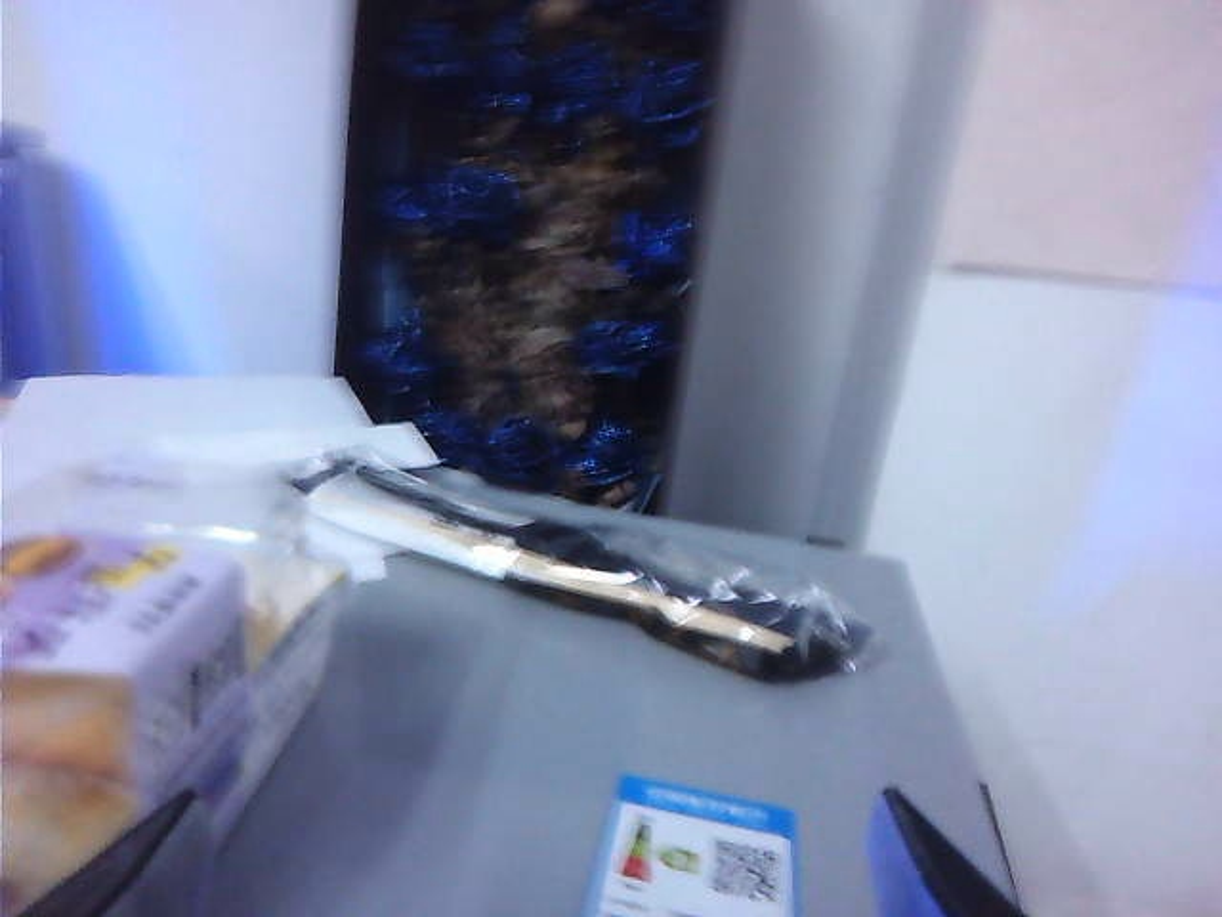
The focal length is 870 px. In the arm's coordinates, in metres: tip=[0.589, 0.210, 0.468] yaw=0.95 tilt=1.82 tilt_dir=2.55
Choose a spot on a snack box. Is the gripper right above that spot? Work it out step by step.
Snack box: at (134, 667)
Where the gripper would land: below the image
Offset right in the image: about -0.071 m
Offset up in the image: about 0.046 m
Image right, in the arm's axes = (cos(yaw), sin(yaw)) = (cos(0.95), sin(0.95)) = (0.582, 0.813)
Image up, in the arm's axes = (-sin(yaw), cos(yaw)) = (-0.813, 0.582)
Move = offset right * image right + offset up * image up = -0.071 * (0.582, 0.813) + 0.046 * (-0.813, 0.582) = (-0.079, -0.031) m
Target = tip + move = (0.589, 0.210) + (-0.079, -0.031) = (0.510, 0.179) m
Distance to move = sqrt((-0.079)^2 + (-0.031)^2) = 0.085 m
Lined up (within 0.02 m)? 0.085 >= 0.02, so no
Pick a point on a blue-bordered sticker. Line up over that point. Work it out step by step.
Blue-bordered sticker: at (697, 853)
Where the gripper would land: below the image
Offset right in the image: about 0.034 m
Offset up in the image: about 0.090 m
Image right, in the arm's axes = (cos(yaw), sin(yaw)) = (cos(0.95), sin(0.95)) = (0.582, 0.813)
Image up, in the arm's axes = (-sin(yaw), cos(yaw)) = (-0.813, 0.582)
Move = offset right * image right + offset up * image up = 0.034 * (0.582, 0.813) + 0.090 * (-0.813, 0.582) = (-0.053, 0.080) m
Target = tip + move = (0.589, 0.210) + (-0.053, 0.080) = (0.536, 0.290) m
Distance to move = sqrt((-0.053)^2 + 0.080^2) = 0.096 m
Lined up already (within 0.02 m)? 0.096 >= 0.02, so no
